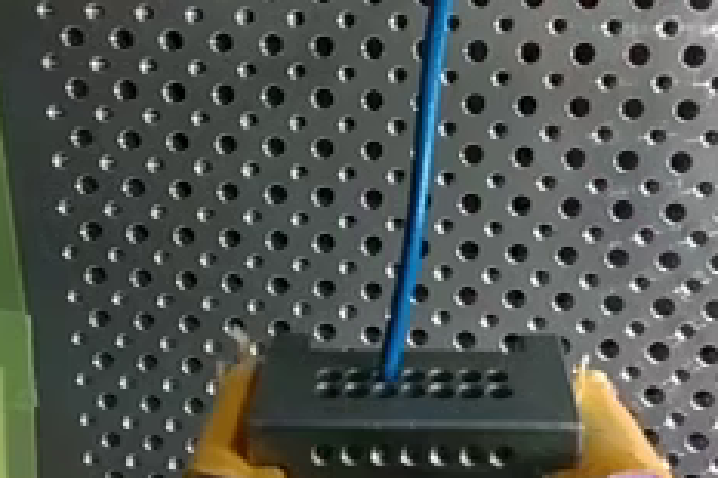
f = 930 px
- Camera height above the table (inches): 14
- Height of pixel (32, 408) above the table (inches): 0
